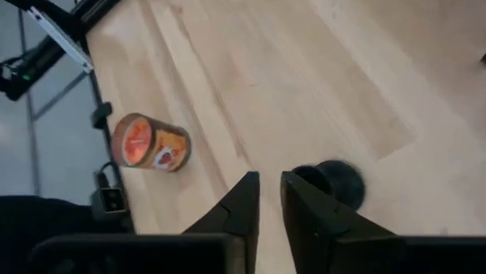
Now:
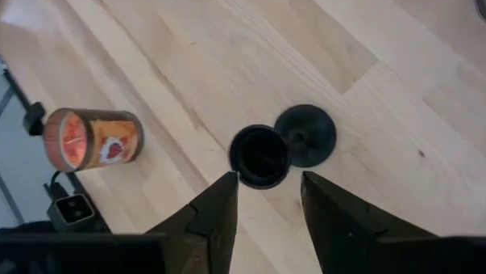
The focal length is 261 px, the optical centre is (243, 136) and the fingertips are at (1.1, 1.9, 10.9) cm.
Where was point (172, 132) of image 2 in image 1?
[216, 155]
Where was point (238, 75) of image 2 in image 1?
[287, 121]
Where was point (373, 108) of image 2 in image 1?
[403, 180]
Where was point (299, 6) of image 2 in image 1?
[354, 79]
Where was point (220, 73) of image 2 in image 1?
[272, 116]
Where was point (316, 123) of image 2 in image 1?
[349, 180]
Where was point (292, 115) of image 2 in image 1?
[328, 167]
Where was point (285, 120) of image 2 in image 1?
[322, 170]
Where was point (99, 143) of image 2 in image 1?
[157, 149]
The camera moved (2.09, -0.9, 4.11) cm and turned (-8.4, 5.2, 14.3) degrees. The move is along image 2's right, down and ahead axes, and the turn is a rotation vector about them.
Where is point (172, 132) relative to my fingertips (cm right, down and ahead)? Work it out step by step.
Match in image 1: (216, 155)
Lens distortion: small
Without the rotation = (216, 155) rotated by (8.4, -5.2, -14.3) degrees = (193, 126)
Parallax in x = 193 − 172 = 21 px
Pixels from centre = 193 − 243 = -50 px
Depth = (focal length × move right − pixels from centre × move ahead) / parallax = (261 × 2.09 − (-50) × 4.11) / 21 = (545.49 − (-205.5)) / 21 = 750.99 / 21 = 35.8 cm
Right of the camera ≈ -9.8 cm
Down from the camera ≈ -0.7 cm
Offset = (right, down, depth) − fingertips = (-9.8, -0.7, 35.8) − (1.1, 1.9, 10.9) = (-10.9, -2.6, 24.9) cm
If I closed now, would that point be between the fingertips? no
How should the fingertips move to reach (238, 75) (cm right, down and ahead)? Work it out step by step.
Match in image 1: (287, 121)
Lens distortion: small
Without the rotation = (287, 121) rotated by (8.4, -5.2, -14.3) degrees = (254, 75)
Parallax in x = 254 − 238 = 16 px
Pixels from centre = 254 − 243 = 11 px
Depth = (focal length × move right − pixels from centre × move ahead) / parallax = (261 × 2.09 − 11 × 4.11) / 16 = (545.49 − 45.21) / 16 = 500.28 / 16 = 31.3 cm
Right of the camera = (x − centre x) × depth / focal length = (238 − 243) × 31.3 / 261 = -0.6 cm
Down from the camera = (y − centre y) × depth / focal length = (75 − 136) × 31.3 / 261 = -7.3 cm
Offset = (right, down, depth) − fingertips = (-0.6, -7.3, 31.3) − (1.1, 1.9, 10.9) = (-1.7, -9.2, 20.4) cm
If I closed now, would that point be between the fingertips? no
